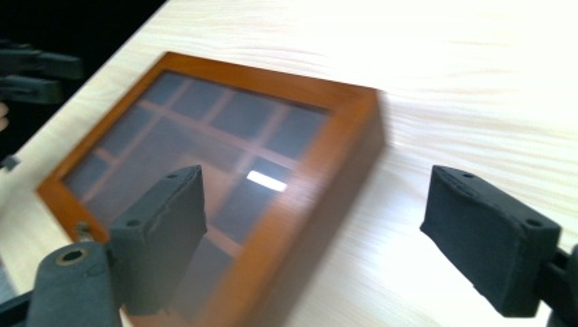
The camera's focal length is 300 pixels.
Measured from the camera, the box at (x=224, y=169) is 8.8 inches away.
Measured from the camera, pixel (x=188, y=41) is 18.1 inches away.
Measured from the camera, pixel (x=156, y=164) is 10.1 inches away.
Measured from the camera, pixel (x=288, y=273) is 6.8 inches away.
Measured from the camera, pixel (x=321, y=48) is 13.0 inches away.
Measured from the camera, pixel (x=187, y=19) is 19.9 inches away.
